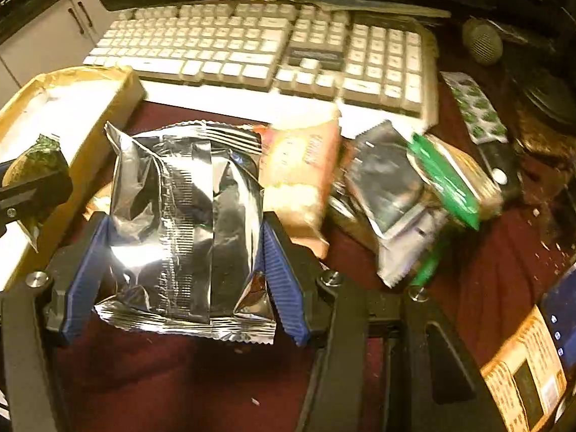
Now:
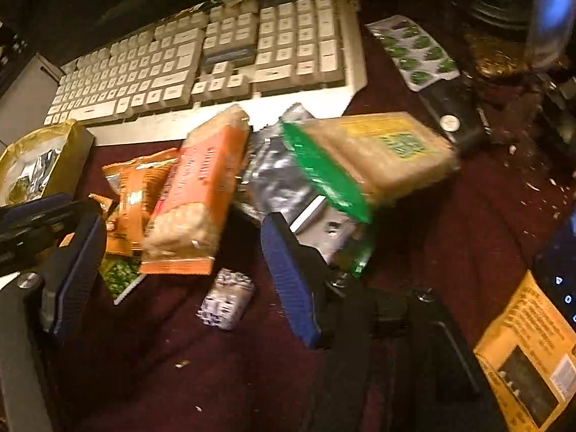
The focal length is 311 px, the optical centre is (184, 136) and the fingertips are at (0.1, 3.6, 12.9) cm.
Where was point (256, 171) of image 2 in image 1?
[361, 170]
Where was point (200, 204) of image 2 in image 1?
[311, 186]
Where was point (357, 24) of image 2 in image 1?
[435, 69]
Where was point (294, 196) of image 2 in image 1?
[395, 200]
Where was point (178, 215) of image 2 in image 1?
[281, 192]
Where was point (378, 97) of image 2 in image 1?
[446, 137]
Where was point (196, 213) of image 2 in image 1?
[307, 195]
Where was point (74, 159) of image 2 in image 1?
[124, 108]
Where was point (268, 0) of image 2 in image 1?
[359, 18]
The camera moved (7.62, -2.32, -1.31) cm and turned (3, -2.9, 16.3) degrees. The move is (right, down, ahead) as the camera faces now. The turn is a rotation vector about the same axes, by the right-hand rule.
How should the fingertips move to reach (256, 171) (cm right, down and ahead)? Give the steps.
In image 1: (361, 170)
Lens distortion: too large to triangulate
Depth by eye ≈ 17.2 cm
Right of the camera = (x − centre x) × depth ÷ focal length = (256 − 184) × 17.2 ÷ 311 = 4.0 cm
Down from the camera = (y − centre y) × depth ÷ focal length = (171 − 136) × 17.2 ÷ 311 = 1.9 cm
Offset = (right, down, depth) − fingertips = (4.0, 1.9, 17.2) − (0.1, 3.6, 12.9) = (3.9, -1.7, 4.3) cm
If I closed now, would that point be between the fingertips? no
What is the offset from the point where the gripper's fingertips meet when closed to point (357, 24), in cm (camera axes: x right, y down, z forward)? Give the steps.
In image 1: (435, 69)
Lens distortion: too large to triangulate
Depth by eye ≈ 22.9 cm
Right of the camera ≈ 15.2 cm
Down from the camera ≈ -9.8 cm
Offset = (right, down, depth) − fingertips = (15.2, -9.8, 22.9) − (0.1, 3.6, 12.9) = (15.1, -13.4, 10.0) cm
If I closed now, would that point be between the fingertips? no
